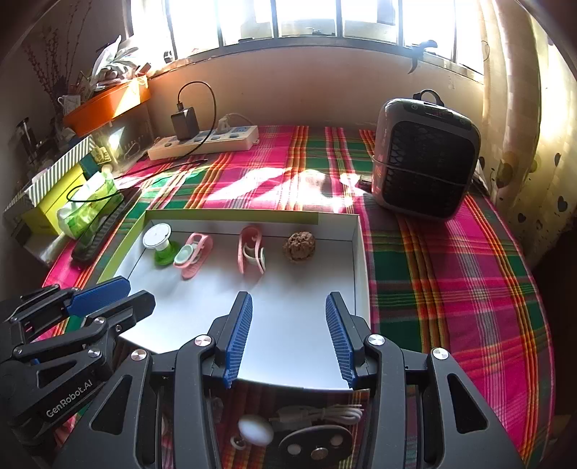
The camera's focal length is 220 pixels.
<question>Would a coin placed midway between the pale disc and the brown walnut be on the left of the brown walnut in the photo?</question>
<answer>yes</answer>
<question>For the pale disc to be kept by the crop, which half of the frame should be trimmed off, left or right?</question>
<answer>right</answer>
